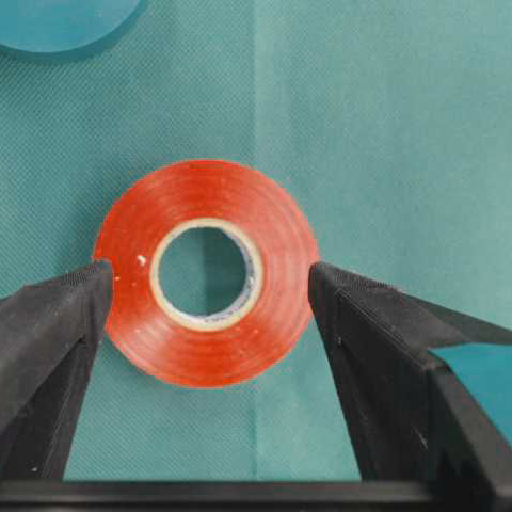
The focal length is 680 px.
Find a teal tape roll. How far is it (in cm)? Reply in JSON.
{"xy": [54, 31], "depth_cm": 21.6}
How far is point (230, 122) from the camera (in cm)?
23.8
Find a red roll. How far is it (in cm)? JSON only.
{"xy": [225, 347], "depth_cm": 22.2}
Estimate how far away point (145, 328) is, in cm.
22.0
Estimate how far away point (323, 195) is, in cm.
24.2
